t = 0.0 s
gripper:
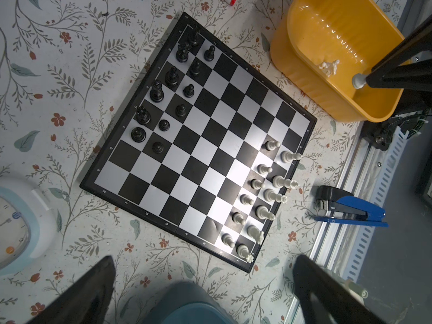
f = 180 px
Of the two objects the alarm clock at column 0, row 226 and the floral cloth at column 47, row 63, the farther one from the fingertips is the floral cloth.
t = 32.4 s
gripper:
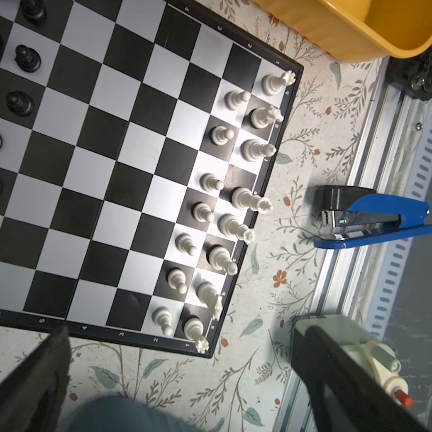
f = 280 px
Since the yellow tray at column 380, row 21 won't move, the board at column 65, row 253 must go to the right in the image to meet it.
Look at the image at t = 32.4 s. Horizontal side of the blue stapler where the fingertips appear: left
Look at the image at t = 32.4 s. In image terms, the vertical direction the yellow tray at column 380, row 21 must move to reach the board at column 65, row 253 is down.
